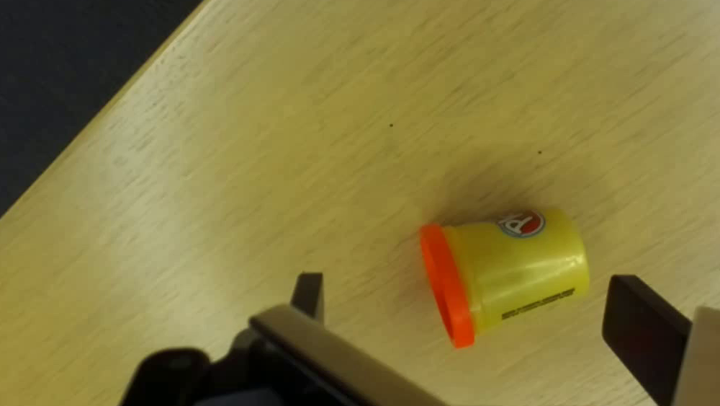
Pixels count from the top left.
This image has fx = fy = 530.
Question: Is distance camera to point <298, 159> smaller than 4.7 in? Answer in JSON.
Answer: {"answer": false}

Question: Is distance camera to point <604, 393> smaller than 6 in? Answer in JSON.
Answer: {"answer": false}

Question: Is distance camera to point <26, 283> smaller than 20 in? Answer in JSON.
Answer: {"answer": true}

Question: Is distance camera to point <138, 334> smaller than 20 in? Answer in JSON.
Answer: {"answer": true}

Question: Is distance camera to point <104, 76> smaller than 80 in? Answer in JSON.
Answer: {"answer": true}

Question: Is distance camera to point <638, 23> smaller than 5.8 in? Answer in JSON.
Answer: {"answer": false}

